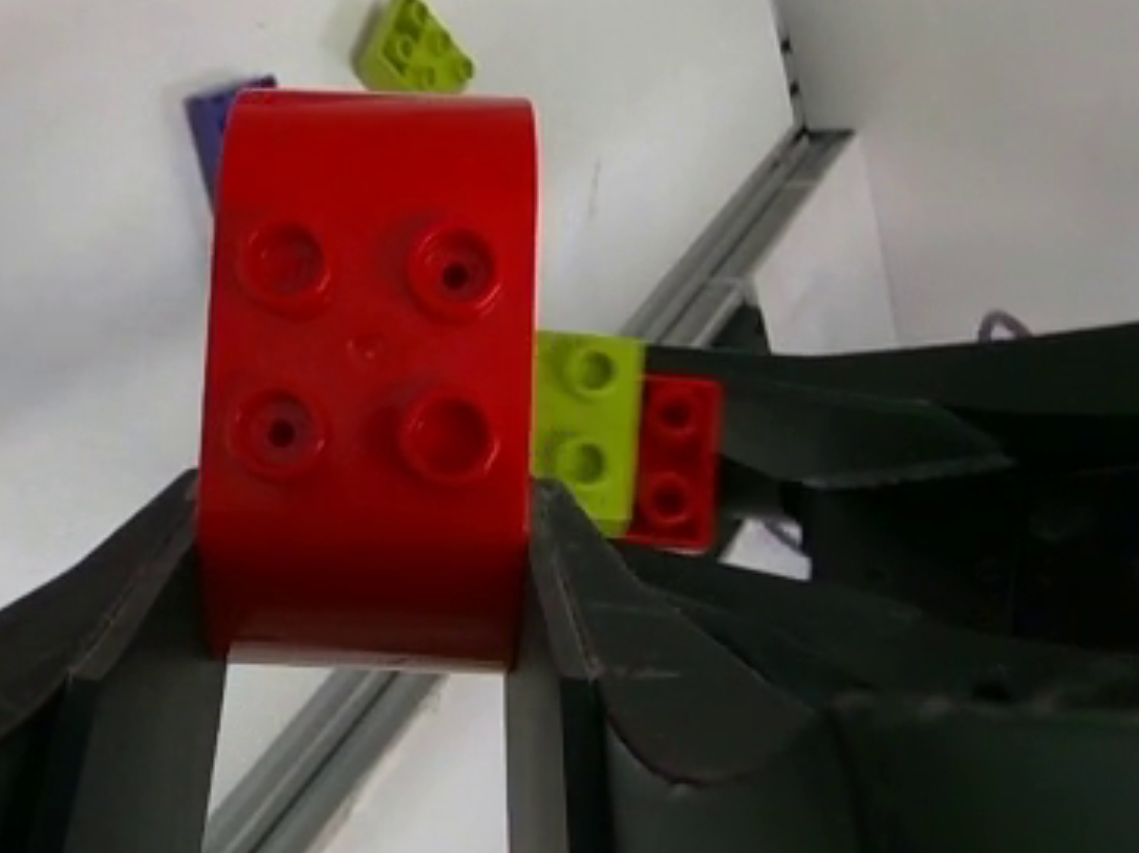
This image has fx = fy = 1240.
For a two-finger grasp, how wide is the red lego at [369, 369]? Close to 1.2 inches.
What distance separates the red lego at [369, 369] from the yellow-green brick at [583, 372]? ~3.9 inches
I'd like the real length of the red lego at [369, 369], please. Best guess, 2.3 inches.
If I'm looking through this camera, how far away is the yellow-green brick at [583, 372]? About 8.4 inches from the camera.
